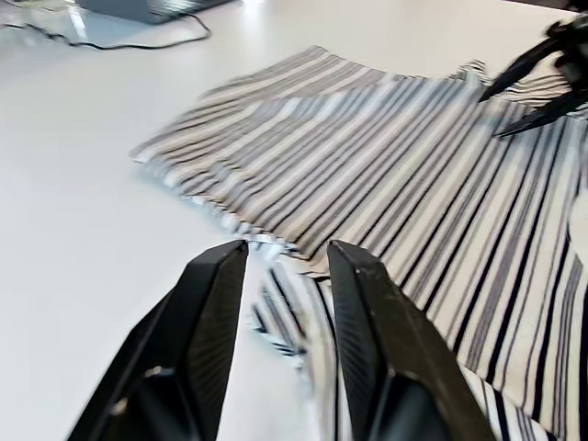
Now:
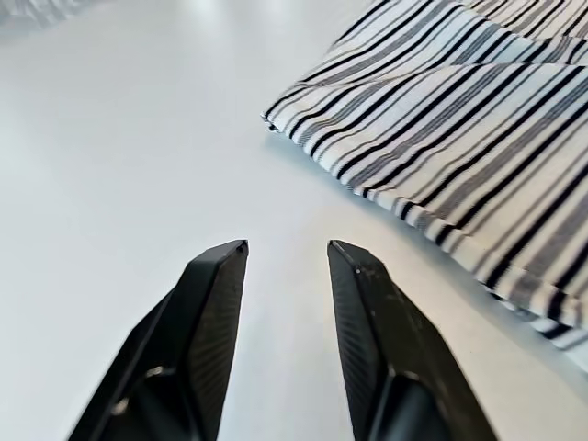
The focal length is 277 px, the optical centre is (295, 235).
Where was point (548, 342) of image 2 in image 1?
hidden
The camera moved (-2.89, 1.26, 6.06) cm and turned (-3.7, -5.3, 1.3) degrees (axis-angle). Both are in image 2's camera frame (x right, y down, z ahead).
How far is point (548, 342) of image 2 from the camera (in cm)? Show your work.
Match in image 1: hidden, so can't triangulate
Depth by eye ≈ 11.0 cm
